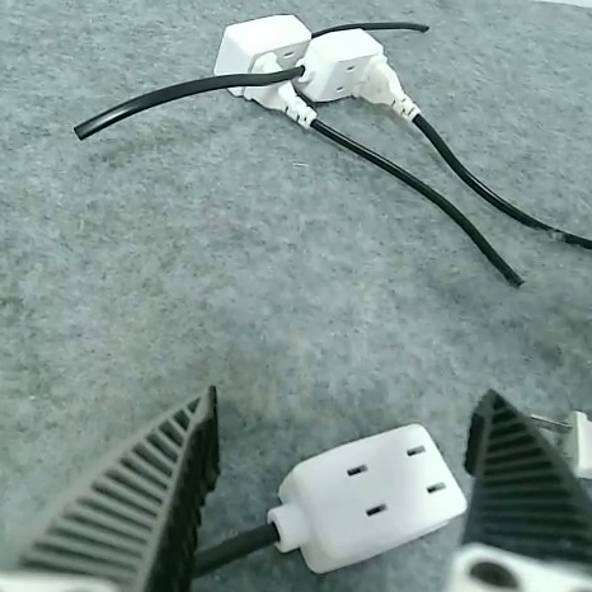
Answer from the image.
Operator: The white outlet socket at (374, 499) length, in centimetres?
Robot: About 6 cm.
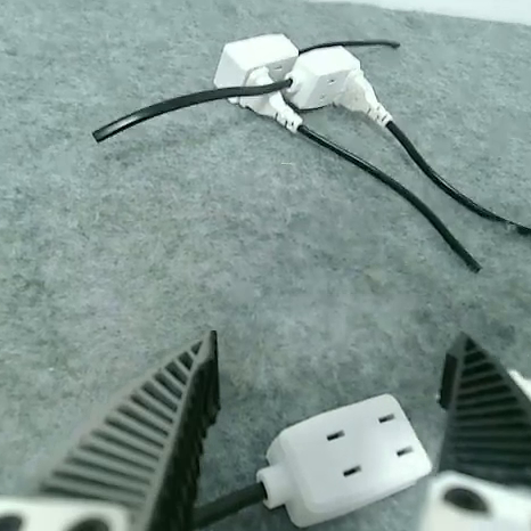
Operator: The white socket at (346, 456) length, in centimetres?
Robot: About 6 cm.
